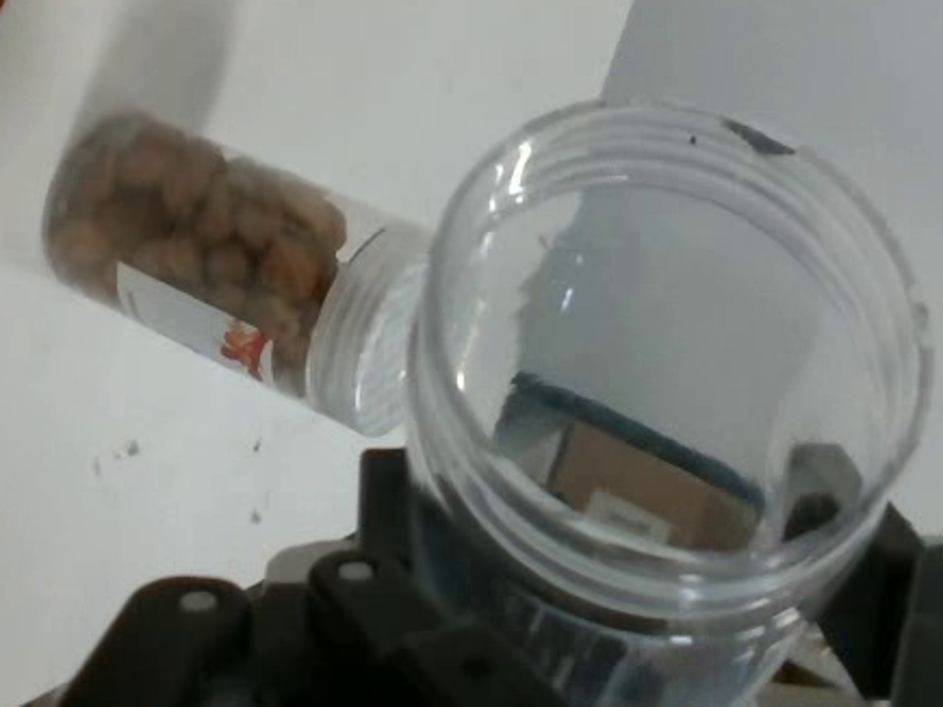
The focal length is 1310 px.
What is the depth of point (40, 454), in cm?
45.4
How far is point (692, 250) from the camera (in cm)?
19.2
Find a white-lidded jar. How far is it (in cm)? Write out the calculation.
Position in the image: (274, 276)
Edge pixels: (202, 352), (289, 175)
Size in the image = √((289 - 202)² + (352 - 175)²) = 197 px
True size ≈ 6.0 cm
Depth = focal length · true size / size in the image = 1310 · 6.0 / 197 = 39.9 cm
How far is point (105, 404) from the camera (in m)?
0.48
